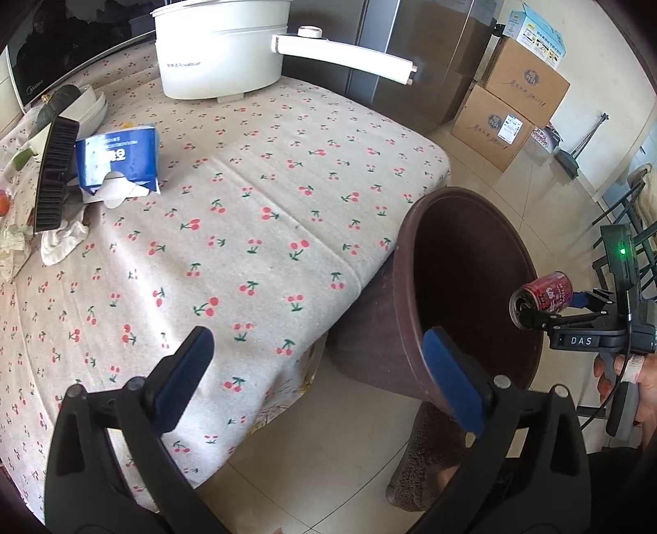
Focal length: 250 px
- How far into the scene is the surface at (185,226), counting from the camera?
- Around 18.6 centimeters
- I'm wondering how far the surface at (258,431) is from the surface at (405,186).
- Around 44.9 centimeters
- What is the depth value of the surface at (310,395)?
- Around 41.2 centimeters
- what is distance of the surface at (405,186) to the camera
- Around 24.4 centimeters
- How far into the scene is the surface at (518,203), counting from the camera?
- Around 80.6 centimeters
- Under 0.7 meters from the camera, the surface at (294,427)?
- Yes
